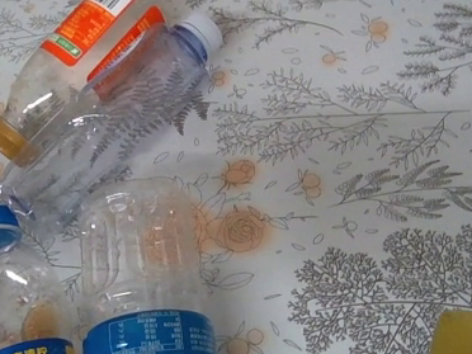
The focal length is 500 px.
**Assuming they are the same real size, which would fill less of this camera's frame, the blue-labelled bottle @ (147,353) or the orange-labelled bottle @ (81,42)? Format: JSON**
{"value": "the orange-labelled bottle"}

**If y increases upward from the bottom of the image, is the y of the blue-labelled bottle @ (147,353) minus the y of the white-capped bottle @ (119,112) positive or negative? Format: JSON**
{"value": "negative"}

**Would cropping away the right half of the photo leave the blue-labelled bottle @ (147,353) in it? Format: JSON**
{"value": "yes"}

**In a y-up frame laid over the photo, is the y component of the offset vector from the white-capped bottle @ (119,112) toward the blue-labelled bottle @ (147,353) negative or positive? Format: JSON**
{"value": "negative"}

